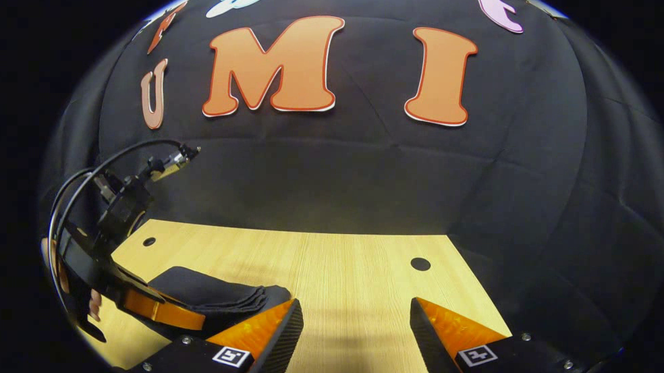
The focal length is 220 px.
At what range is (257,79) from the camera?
42.4 cm

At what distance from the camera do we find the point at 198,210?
0.62 m

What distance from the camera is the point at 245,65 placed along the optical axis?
0.41 metres

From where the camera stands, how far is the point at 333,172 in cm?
52.0

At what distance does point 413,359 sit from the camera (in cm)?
22.7

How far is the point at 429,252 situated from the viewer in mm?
529

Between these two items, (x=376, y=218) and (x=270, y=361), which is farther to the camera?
(x=376, y=218)

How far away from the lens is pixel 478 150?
17.53 inches

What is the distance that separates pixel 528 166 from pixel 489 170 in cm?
14.7

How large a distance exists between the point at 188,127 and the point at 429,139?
63.4 centimetres

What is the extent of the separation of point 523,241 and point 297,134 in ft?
2.55

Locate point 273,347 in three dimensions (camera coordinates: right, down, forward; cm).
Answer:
(-3.3, 8.9, 7.7)

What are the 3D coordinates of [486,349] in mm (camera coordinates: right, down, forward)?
(65, 78, 48)

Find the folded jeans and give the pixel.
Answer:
(210, 297)

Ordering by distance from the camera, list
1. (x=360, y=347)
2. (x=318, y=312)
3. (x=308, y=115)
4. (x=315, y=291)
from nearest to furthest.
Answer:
(x=360, y=347) → (x=318, y=312) → (x=315, y=291) → (x=308, y=115)

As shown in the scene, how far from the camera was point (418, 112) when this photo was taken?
0.43 m

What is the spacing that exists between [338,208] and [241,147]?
313 millimetres

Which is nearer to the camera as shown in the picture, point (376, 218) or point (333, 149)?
point (333, 149)
